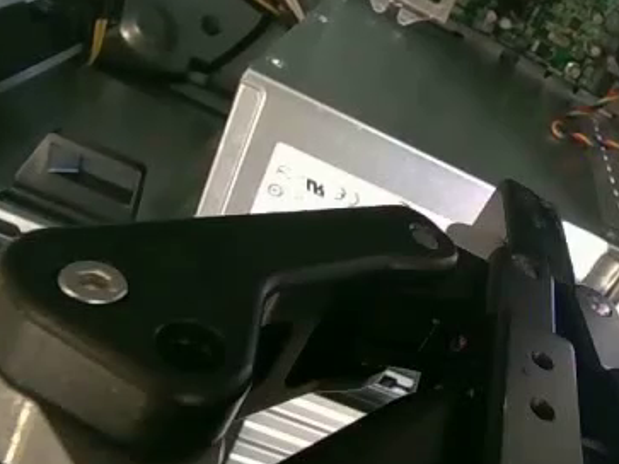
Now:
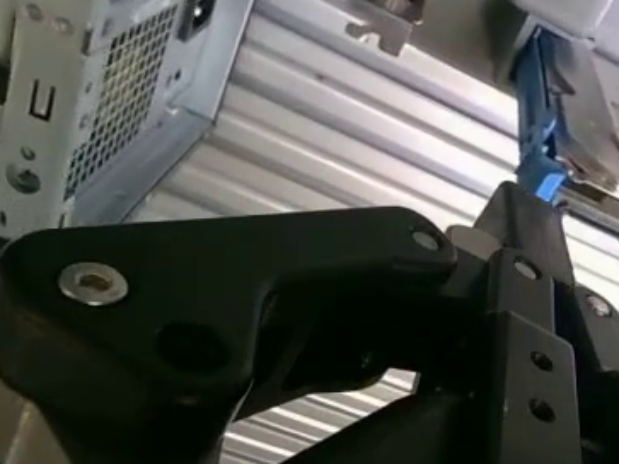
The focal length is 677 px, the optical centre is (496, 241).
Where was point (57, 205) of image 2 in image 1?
hidden
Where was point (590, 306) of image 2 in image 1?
on the gripper
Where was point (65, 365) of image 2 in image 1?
on the gripper
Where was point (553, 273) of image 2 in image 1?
on the gripper
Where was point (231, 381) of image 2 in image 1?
on the gripper
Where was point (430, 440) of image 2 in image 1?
on the gripper
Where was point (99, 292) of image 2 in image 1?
on the gripper
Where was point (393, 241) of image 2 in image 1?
on the gripper
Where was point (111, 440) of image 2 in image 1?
on the gripper
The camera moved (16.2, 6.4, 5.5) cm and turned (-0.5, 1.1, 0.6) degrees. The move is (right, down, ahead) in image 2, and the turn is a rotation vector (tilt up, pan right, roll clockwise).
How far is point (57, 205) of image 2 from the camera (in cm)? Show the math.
Match in image 1: hidden, so can't triangulate
Depth by eye ≈ 19.6 cm
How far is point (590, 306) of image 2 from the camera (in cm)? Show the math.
Match in image 1: it moves with the camera, so can't triangulate
Depth by eye ≈ 12.1 cm
